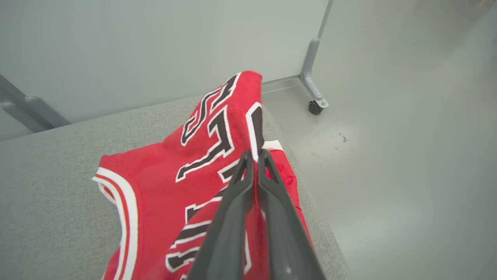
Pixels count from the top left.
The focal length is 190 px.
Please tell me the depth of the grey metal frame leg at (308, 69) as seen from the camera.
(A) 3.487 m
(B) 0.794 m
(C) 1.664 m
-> (B) 0.794 m
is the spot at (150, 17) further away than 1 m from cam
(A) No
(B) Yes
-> (A) No
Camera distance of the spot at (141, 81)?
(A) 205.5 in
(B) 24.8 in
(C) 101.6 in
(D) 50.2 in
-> (B) 24.8 in
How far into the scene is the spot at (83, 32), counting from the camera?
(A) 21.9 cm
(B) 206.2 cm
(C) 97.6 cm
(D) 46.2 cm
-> (D) 46.2 cm
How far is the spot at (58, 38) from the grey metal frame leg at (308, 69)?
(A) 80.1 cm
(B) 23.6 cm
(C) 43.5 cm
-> (A) 80.1 cm
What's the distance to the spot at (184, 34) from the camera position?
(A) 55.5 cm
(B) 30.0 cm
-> (A) 55.5 cm
